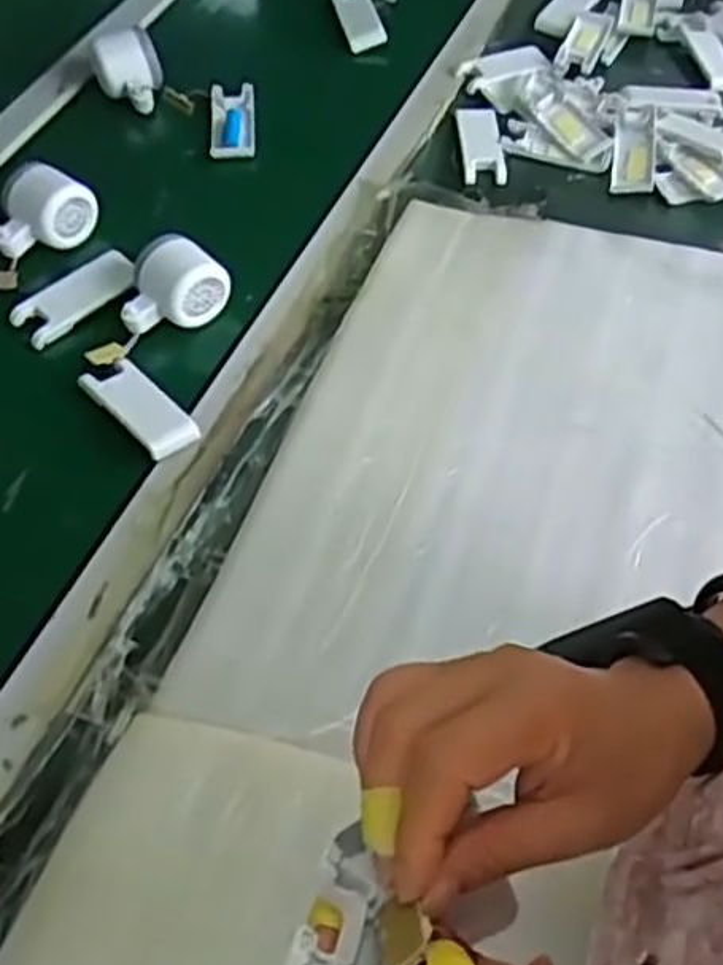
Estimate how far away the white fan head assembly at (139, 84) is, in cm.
91.4
